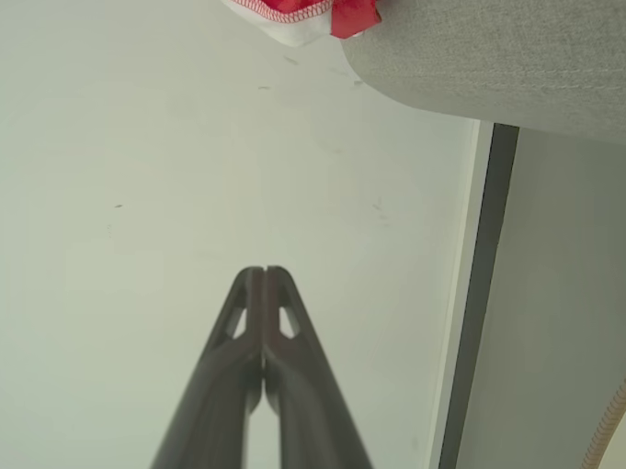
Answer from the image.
- Distance of the spot at pixel (604, 251) from the lens?
- 22.1 in
- 36 in: is the spot at pixel (99, 352) farther than that from the camera? Return a boolean.
- false
- which is deeper the spot at pixel (13, 357) or the spot at pixel (70, 150)
- the spot at pixel (13, 357)
- Depth reading at the spot at pixel (213, 263)?
- 26.6 in
- Please report the distance between the lens and the spot at pixel (301, 139).
- 24.8 in
- Estimate depth: the spot at pixel (111, 184).
- 23.9 in
